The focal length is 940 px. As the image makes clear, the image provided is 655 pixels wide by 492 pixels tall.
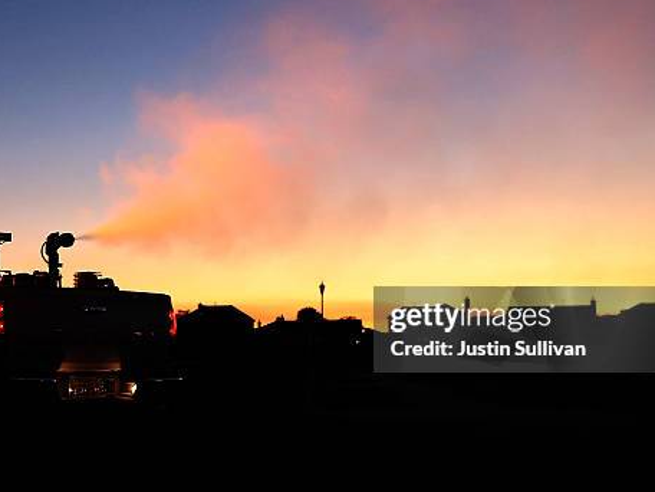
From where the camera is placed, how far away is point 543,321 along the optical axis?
3123 inches

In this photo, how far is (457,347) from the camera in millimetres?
78582

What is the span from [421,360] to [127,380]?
54424 millimetres

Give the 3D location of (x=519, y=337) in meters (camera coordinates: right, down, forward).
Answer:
(14.22, 6.76, 70.62)

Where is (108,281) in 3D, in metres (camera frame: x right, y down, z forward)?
(-2.09, 0.34, 8.94)

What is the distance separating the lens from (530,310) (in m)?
72.5

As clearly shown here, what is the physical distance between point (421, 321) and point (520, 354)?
7.66 m

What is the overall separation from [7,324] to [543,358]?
64.6 meters

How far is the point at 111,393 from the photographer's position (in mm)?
7644

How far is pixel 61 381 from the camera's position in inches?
293

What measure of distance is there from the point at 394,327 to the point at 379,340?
21475 millimetres

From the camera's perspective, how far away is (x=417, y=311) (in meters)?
67.2

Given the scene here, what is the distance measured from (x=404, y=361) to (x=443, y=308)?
1714 centimetres

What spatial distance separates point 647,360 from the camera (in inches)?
3148

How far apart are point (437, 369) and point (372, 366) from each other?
541cm

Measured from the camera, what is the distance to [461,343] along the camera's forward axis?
78024 mm

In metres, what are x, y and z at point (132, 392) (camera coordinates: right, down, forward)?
(-1.61, 1.21, 7.77)

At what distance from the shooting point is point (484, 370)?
147 feet
